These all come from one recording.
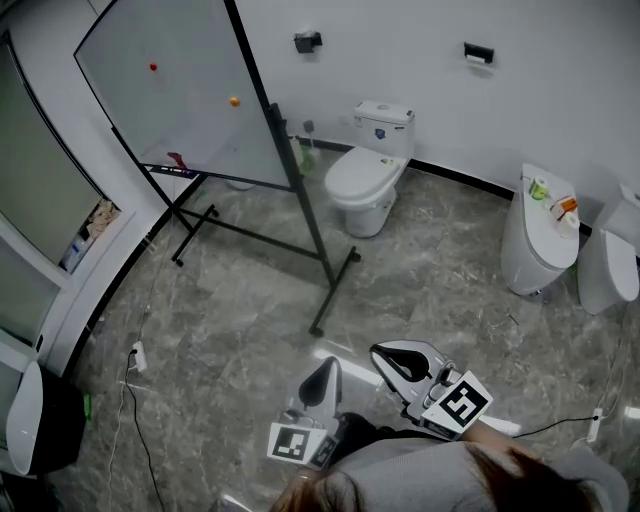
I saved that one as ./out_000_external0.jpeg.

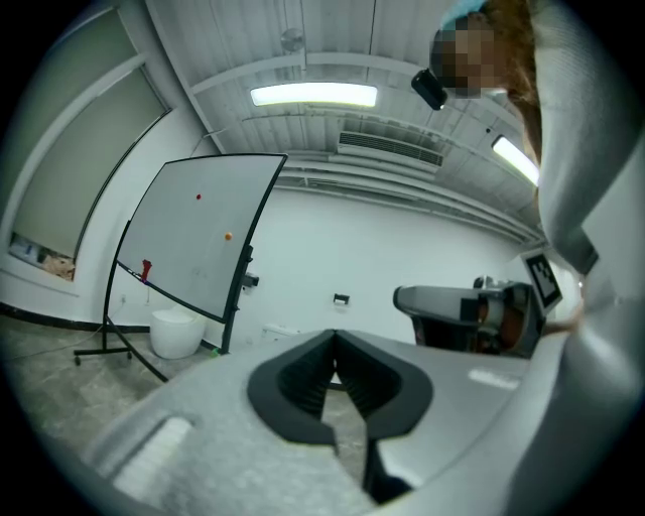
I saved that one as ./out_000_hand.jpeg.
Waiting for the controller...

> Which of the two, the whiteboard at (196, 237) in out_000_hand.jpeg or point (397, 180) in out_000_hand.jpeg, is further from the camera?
Point (397, 180) in out_000_hand.jpeg
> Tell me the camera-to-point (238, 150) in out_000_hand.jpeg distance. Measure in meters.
Roughly 1.90m
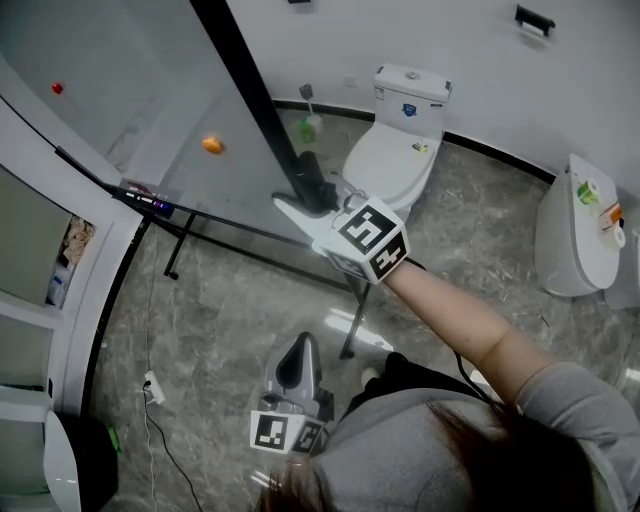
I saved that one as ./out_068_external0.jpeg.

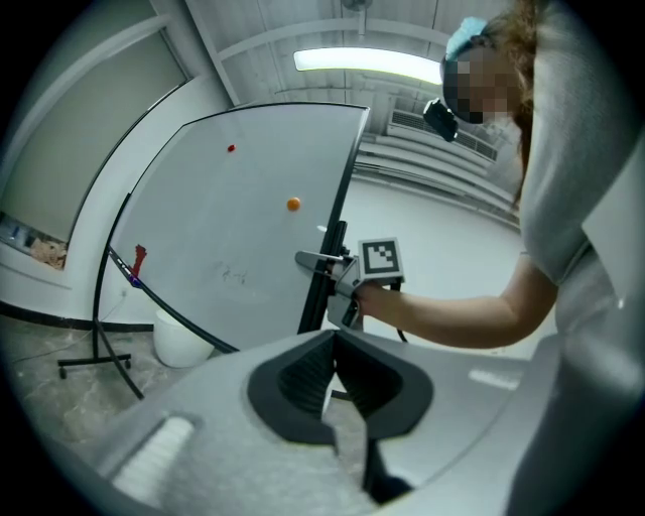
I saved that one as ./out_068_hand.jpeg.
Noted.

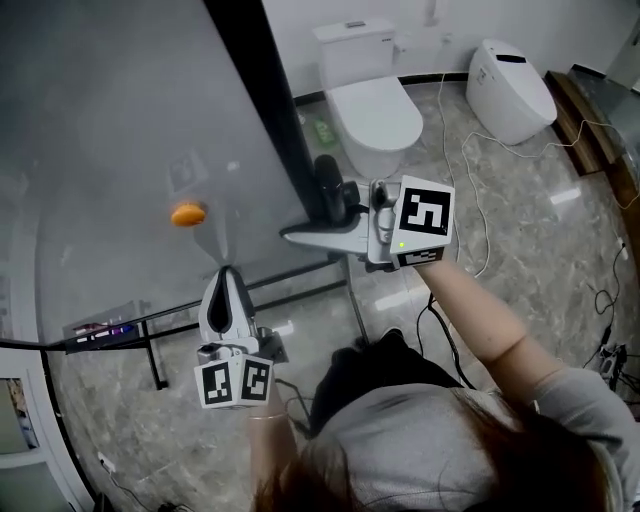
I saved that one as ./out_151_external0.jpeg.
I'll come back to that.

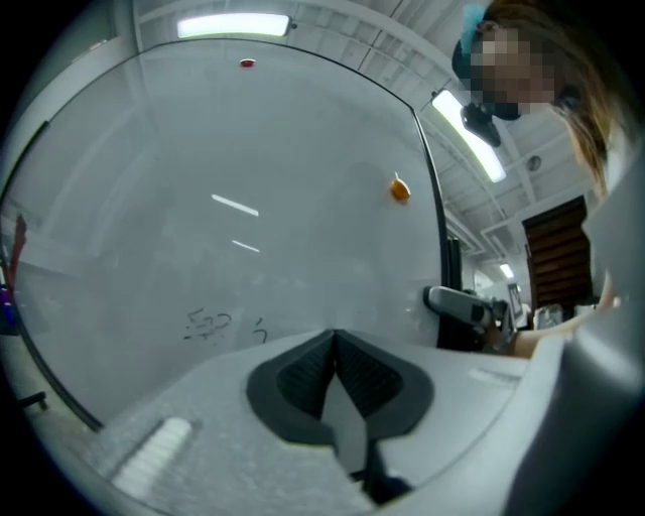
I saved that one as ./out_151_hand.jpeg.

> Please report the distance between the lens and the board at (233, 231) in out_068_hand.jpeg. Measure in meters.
Roughly 0.32m
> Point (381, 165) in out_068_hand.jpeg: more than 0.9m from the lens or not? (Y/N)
Y
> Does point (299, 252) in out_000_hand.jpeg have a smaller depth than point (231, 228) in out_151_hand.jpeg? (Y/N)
N
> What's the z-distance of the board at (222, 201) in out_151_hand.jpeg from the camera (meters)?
Roughly 0.11m
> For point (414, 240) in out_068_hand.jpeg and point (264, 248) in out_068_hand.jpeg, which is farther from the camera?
Point (414, 240) in out_068_hand.jpeg
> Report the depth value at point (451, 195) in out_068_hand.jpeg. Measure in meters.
Roughly 1.54m
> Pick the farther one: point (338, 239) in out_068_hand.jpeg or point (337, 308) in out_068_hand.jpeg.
Point (338, 239) in out_068_hand.jpeg
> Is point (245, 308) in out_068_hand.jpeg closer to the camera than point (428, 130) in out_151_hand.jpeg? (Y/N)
Y
